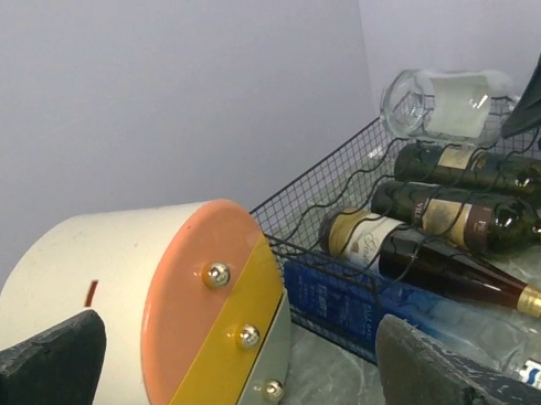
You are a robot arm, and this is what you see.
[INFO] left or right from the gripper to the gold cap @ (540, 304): right
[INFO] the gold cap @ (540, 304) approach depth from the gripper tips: 19.5 cm
